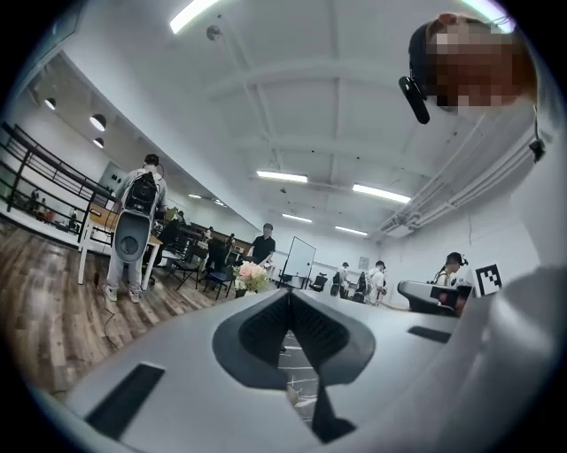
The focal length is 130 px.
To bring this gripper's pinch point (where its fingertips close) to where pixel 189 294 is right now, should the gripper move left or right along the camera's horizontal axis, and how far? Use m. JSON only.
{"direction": "left", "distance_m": 1.644}

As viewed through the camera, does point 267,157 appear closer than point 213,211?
Yes

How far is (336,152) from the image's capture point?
101.49 inches

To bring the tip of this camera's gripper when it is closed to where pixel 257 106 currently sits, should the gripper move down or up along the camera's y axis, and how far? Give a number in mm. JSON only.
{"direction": "up", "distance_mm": 2579}

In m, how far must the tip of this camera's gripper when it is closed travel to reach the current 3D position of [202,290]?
2.905

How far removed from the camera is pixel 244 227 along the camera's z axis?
5.963 meters

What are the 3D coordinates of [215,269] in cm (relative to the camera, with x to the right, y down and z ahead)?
(-149.7, 96.8, 259.3)

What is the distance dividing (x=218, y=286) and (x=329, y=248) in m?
4.424

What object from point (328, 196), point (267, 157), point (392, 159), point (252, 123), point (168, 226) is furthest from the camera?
point (328, 196)

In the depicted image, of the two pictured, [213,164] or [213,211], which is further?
[213,211]

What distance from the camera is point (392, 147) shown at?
2097 millimetres

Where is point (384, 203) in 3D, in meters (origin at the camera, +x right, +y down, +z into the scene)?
(2.910, -0.630, 3.364)

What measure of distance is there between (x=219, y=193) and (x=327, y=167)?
309.8 centimetres

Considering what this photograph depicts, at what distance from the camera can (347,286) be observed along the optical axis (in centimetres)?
446.8

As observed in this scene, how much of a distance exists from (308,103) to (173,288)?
4102 millimetres

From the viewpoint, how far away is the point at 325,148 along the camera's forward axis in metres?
2.614

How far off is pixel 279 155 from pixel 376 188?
249.4 cm

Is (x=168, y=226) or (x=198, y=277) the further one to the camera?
(x=198, y=277)

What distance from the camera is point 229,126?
2.824 m

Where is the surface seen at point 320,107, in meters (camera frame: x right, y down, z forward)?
(0.652, -2.211, 1.995)

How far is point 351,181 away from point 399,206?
5.380ft

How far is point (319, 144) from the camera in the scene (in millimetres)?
2651

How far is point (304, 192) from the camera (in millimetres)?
4461

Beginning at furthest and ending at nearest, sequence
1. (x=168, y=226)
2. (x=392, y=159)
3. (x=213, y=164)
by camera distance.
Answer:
(x=213, y=164) > (x=392, y=159) > (x=168, y=226)

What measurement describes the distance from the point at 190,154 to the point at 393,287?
21.933ft

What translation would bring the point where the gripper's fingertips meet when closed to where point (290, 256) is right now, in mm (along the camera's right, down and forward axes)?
(97, 676, 2896)

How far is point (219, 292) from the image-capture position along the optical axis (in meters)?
2.252
